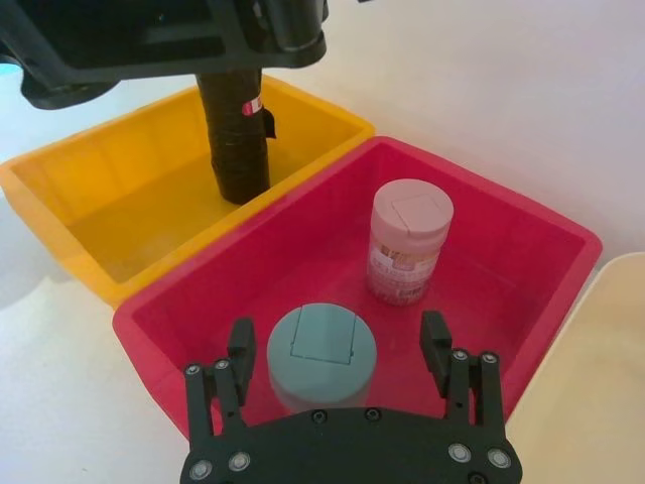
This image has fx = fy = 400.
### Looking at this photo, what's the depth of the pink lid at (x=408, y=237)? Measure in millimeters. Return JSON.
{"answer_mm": 231}

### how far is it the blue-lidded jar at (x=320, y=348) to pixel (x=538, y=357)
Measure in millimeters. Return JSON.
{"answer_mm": 103}

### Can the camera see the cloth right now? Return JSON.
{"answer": false}

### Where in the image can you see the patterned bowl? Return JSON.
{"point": null}

